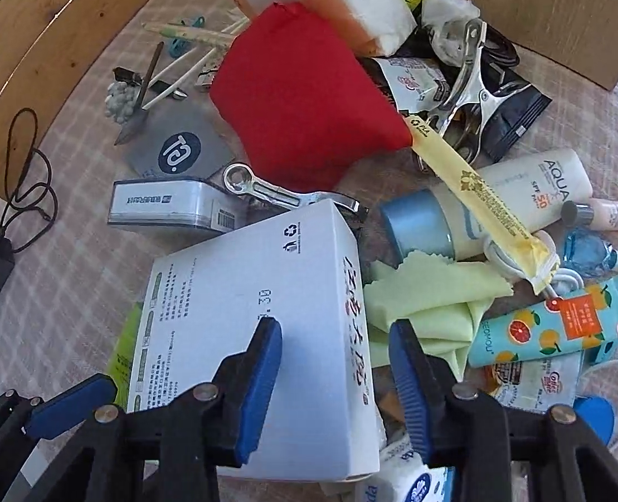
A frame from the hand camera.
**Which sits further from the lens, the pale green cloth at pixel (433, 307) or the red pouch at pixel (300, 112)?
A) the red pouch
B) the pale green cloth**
A

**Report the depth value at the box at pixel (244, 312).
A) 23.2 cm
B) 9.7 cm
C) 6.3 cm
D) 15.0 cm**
D

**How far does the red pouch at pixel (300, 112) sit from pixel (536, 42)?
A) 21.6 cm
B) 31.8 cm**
A

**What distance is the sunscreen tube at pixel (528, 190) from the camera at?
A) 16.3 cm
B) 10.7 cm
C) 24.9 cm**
A

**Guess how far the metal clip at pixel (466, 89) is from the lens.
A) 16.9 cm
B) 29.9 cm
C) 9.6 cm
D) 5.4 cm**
A

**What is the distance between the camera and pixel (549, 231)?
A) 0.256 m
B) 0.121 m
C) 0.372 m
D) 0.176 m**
D

